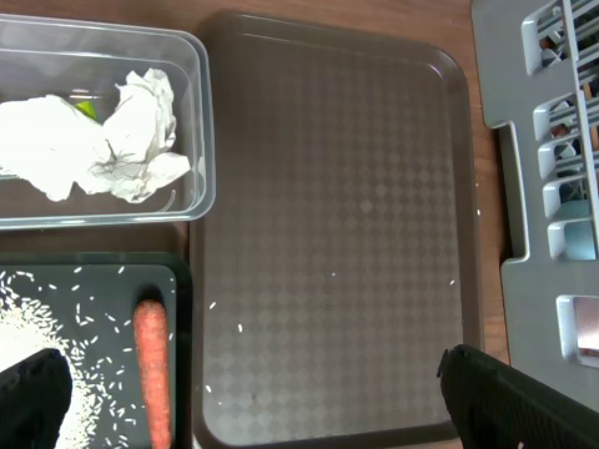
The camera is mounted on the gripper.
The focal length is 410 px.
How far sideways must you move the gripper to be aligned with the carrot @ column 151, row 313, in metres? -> 0.079 metres to the left.
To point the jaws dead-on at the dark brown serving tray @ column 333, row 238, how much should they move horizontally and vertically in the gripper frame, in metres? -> The gripper should go 0.081 metres to the right and 0.116 metres down.
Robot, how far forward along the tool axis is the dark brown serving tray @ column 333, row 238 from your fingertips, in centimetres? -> Something like 28.3 centimetres.
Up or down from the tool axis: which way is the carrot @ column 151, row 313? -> In the gripper frame, pointing straight at the carrot @ column 151, row 313 requires the gripper to move down.
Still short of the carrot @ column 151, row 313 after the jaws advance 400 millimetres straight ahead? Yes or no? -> no
